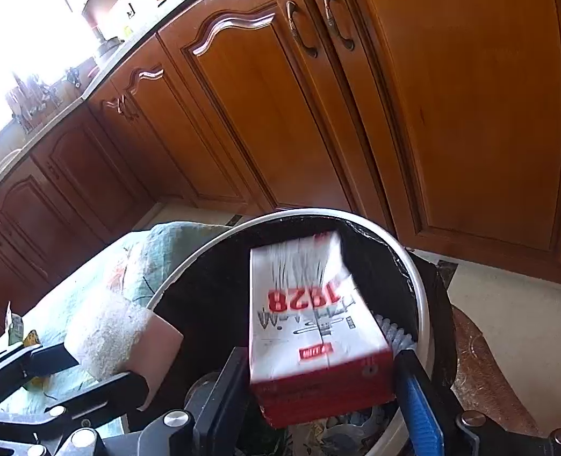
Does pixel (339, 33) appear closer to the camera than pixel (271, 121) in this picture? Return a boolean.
True
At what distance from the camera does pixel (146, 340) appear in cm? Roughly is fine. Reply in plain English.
Relative to the camera, pixel (146, 340) sits at a depth of 15 cm.
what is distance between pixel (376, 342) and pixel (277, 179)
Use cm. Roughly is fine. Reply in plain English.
As the crow flies, pixel (376, 342) to pixel (277, 179) is 81 cm.
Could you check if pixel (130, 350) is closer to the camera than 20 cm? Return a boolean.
True
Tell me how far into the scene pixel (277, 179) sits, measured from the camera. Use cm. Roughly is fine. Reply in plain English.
Along the camera's viewing axis, pixel (277, 179) is 89 cm out.
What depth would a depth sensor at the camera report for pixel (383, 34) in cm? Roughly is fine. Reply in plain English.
Looking through the camera, pixel (383, 34) is about 43 cm away.
